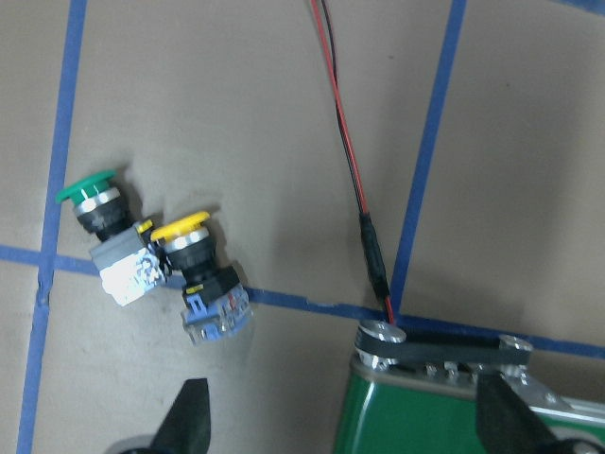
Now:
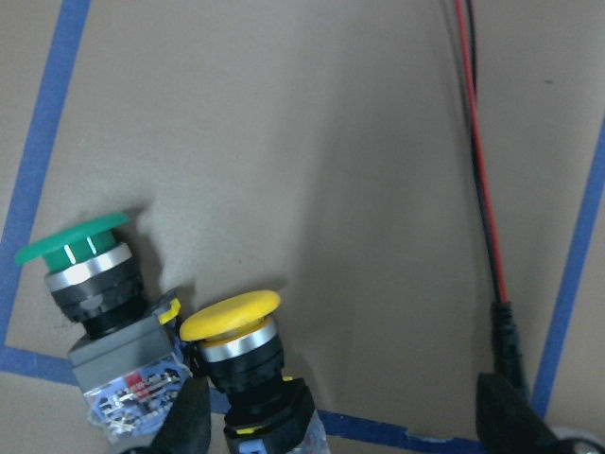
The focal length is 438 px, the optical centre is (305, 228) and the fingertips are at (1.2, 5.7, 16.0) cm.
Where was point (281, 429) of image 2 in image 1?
[210, 288]
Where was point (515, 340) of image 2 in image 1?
[373, 237]
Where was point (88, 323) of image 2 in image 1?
[98, 233]
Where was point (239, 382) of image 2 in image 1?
[185, 263]
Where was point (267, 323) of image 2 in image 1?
[201, 228]
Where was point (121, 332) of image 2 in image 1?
[116, 237]
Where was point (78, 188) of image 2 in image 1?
[87, 156]
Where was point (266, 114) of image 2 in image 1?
[196, 99]
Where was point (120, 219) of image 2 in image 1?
[110, 173]
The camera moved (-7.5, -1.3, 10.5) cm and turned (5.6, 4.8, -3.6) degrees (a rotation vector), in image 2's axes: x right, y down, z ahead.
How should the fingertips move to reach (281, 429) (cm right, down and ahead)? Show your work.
Match in image 1: (210, 288)
Lens distortion: small
Corrected for the turn = (210, 288) rotated by (-5.6, -4.8, 3.6) degrees = (164, 327)
Parallax in x = 164 − 281 = -117 px
Pixels from centre = 164 − 305 = -141 px
Depth = (focal length × move right − pixels from centre × move ahead) ÷ parallax = (438 × (-7.5) − (-141) × 10.5) ÷ (-117) = (-3285 − (-1480.5)) ÷ (-117) = -1804.5 ÷ (-117) = 15.4 cm
Right of the camera = (x − centre x) × depth ÷ focal length = (281 − 305) × 15.4 ÷ 438 = -0.8 cm
Down from the camera = (y − centre y) × depth ÷ focal length = (429 − 228) × 15.4 ÷ 438 = 7.1 cm
Offset = (right, down, depth) − fingertips = (-0.8, 7.1, 15.4) − (1.2, 5.7, 16.0) = (-2.0, 1.4, -0.6) cm
Between the fingers? maybe
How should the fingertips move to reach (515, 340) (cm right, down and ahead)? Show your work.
Match in image 1: (373, 237)
Lens distortion: small
Corrected for the turn = (373, 237) rotated by (-5.6, -4.8, 3.6) degrees = (334, 283)
Parallax in x = 334 − 515 = -181 px
Pixels from centre = 334 − 305 = 29 px
Depth = (focal length × move right − pixels from centre × move ahead) ÷ parallax = (438 × (-7.5) − 29 × 10.5) ÷ (-181) = (-3285 − 304.5) ÷ (-181) = -3589.5 ÷ (-181) = 19.8 cm
Right of the camera = (x − centre x) × depth ÷ focal length = (515 − 305) × 19.8 ÷ 438 = 9.5 cm
Down from the camera = (y − centre y) × depth ÷ focal length = (340 − 228) × 19.8 ÷ 438 = 5.1 cm
Offset = (right, down, depth) − fingertips = (9.5, 5.1, 19.8) − (1.2, 5.7, 16.0) = (8.3, -0.6, 3.8) cm
Between the fingers? no
